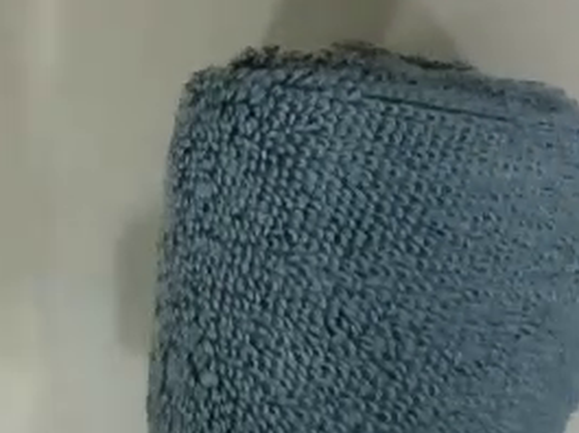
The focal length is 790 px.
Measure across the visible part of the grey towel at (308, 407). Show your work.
Real size ≈ 6.0 cm
Edge pixels: (149, 393), (565, 432)
Size in pixels = √((565 − 149)² + (432 − 393)²) = 418 px
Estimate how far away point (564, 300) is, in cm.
10.7
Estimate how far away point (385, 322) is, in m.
0.10
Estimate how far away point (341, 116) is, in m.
0.10
